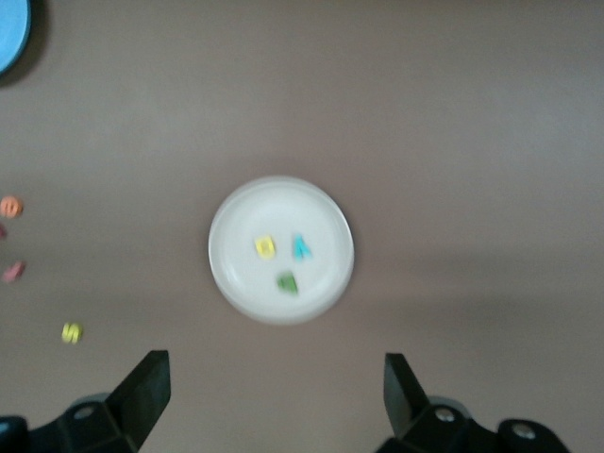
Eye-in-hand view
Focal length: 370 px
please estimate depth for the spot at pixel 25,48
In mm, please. 502
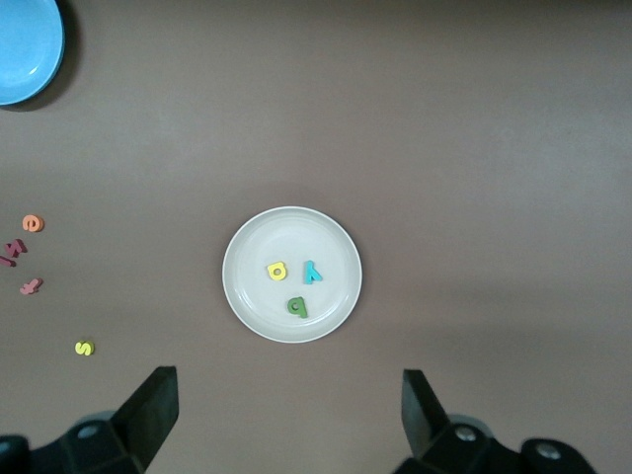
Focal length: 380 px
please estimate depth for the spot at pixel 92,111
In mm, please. 555
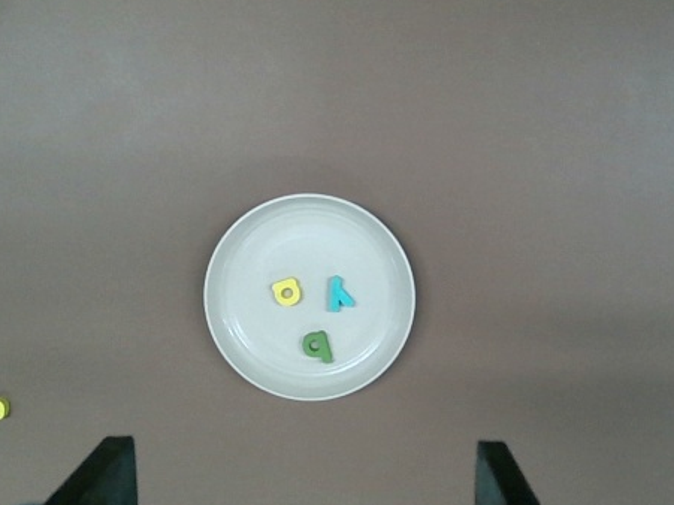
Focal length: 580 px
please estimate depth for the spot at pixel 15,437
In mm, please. 608
